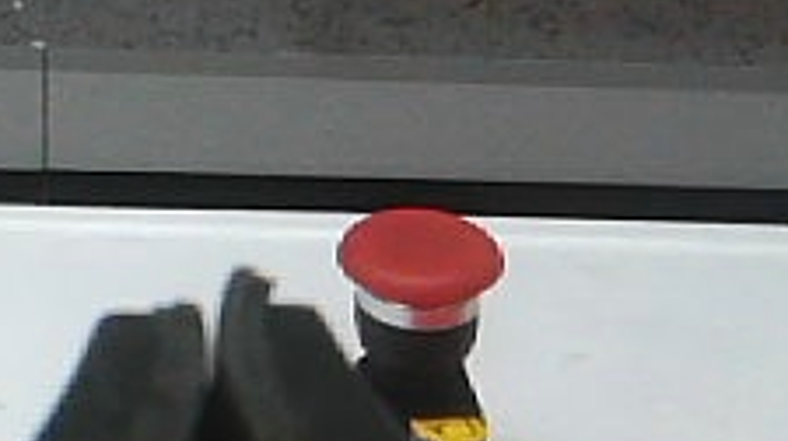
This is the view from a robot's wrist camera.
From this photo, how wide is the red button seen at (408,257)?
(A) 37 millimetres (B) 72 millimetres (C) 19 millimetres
(A)
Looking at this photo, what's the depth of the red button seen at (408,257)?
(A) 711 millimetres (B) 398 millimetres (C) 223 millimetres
(B)
